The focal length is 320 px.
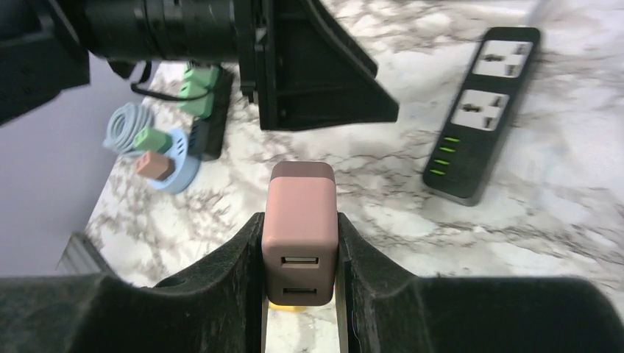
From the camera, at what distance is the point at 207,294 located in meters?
0.06

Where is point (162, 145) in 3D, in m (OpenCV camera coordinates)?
(-0.251, -0.054, 0.529)

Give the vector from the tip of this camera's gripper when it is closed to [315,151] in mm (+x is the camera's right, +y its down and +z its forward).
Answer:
(7, -53, 251)

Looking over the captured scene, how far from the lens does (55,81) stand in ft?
0.63

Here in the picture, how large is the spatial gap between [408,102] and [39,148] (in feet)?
2.36

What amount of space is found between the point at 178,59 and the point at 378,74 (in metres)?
0.24

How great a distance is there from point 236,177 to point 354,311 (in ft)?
1.35

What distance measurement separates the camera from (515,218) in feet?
0.86

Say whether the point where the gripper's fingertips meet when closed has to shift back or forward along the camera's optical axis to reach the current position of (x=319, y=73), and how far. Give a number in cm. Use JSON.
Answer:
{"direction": "forward", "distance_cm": 3.4}

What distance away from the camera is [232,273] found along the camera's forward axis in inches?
3.13

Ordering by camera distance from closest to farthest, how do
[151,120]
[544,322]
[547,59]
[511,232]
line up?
[544,322], [511,232], [547,59], [151,120]

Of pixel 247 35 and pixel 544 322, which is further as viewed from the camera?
pixel 247 35

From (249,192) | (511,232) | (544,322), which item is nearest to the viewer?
(544,322)

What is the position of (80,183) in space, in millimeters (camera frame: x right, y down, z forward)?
(-524, 11, 709)

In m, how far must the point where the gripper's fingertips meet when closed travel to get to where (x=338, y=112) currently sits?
0.08

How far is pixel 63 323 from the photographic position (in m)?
0.03

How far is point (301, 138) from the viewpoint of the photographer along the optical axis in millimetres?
419

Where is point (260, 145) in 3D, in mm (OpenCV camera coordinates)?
(-77, -48, 460)

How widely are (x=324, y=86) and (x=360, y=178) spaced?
181 millimetres

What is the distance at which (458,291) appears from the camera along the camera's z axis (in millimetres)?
33

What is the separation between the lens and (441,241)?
290 millimetres

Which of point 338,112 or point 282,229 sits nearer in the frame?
point 282,229

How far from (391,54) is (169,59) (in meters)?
0.26

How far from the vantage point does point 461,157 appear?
0.888ft

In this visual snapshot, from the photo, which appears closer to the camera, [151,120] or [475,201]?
[475,201]

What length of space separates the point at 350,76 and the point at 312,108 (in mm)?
29

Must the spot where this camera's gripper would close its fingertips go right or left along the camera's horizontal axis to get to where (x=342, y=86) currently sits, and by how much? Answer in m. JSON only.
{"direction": "right", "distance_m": 0.022}
